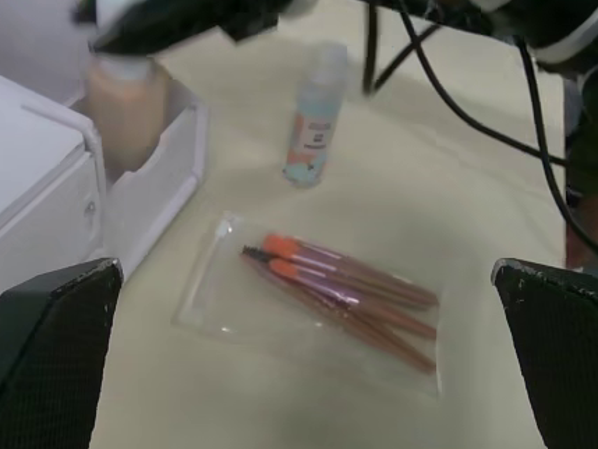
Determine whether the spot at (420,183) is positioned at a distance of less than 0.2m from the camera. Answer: no
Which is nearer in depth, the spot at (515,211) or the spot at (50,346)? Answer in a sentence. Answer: Between the spot at (50,346) and the spot at (515,211), the nearer to the camera turns out to be the spot at (50,346).
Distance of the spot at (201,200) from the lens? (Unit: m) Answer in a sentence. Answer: The spot at (201,200) is at a depth of 0.38m.
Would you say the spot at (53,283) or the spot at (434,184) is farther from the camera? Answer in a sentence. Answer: In this photo, of the spot at (53,283) and the spot at (434,184), the more distant one is the spot at (434,184).
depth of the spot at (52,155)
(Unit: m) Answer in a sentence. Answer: The spot at (52,155) is at a depth of 0.21m.
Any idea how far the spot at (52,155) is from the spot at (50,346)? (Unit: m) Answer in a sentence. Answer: The Euclidean distance from the spot at (52,155) to the spot at (50,346) measures 0.16m.
